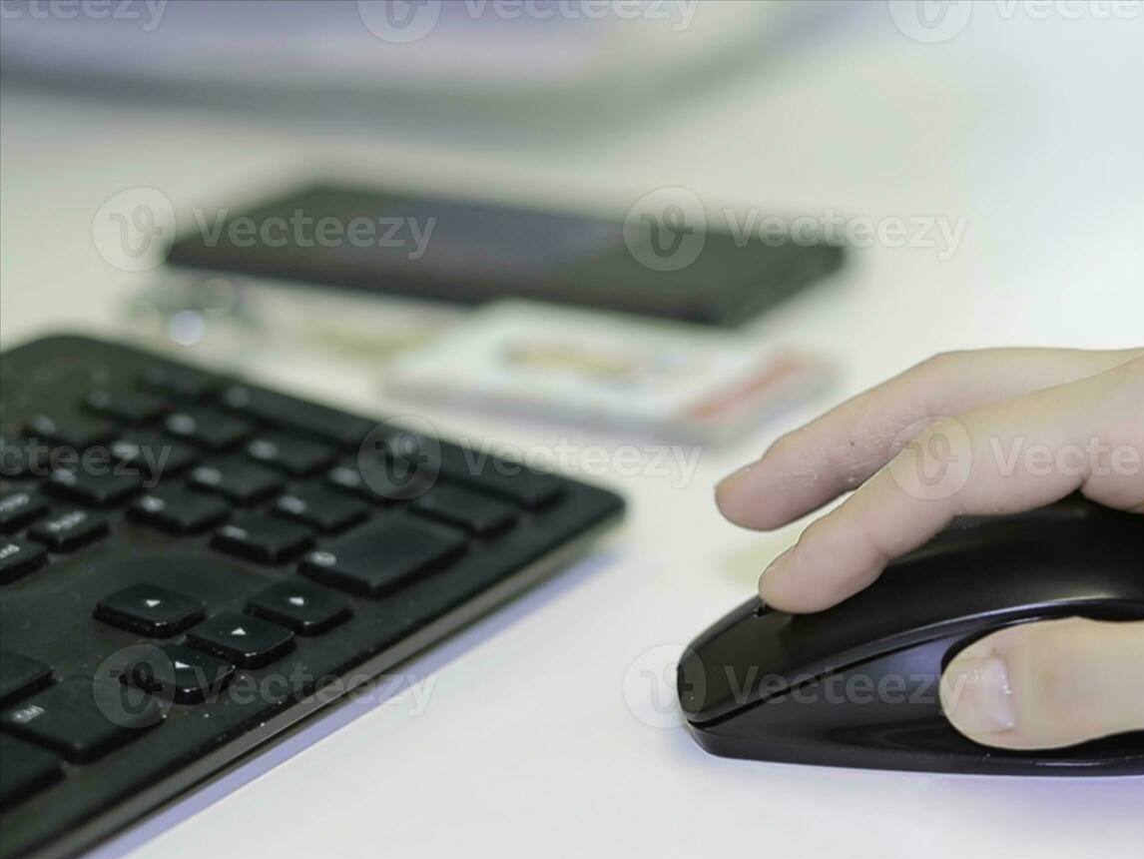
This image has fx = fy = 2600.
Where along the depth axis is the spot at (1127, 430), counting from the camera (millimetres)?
391 millimetres
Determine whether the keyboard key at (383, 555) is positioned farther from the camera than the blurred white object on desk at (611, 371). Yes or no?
no
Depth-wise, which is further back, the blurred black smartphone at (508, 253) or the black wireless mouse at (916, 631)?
the blurred black smartphone
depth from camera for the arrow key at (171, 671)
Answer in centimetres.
38.1 centimetres
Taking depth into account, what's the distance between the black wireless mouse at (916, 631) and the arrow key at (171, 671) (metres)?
0.109 metres
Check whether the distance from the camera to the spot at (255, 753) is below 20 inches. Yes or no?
yes
